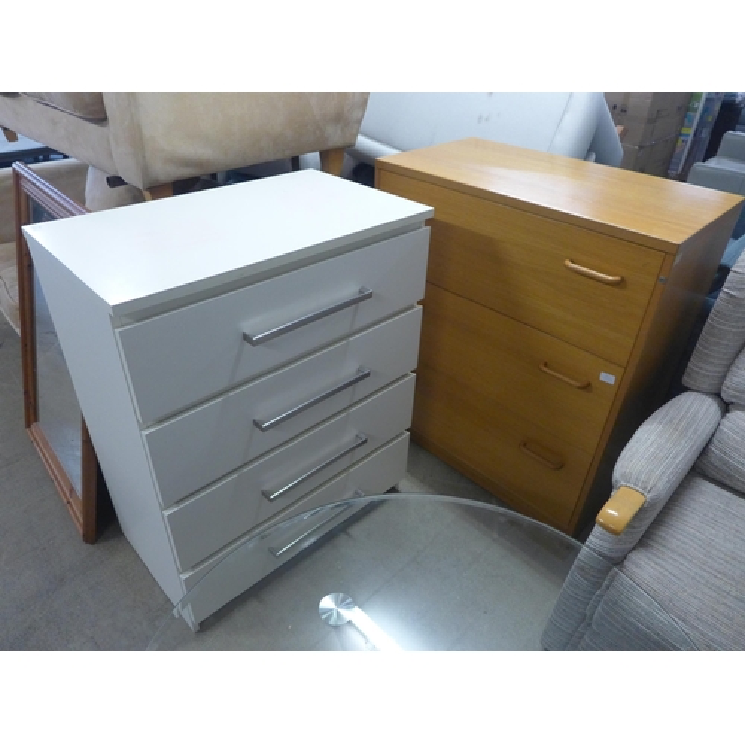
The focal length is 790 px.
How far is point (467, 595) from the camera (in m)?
1.498
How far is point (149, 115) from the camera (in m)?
1.554
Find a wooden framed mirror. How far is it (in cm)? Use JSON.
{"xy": [52, 371], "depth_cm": 187.9}
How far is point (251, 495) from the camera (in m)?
1.562
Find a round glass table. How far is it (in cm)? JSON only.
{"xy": [386, 583], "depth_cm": 150.0}
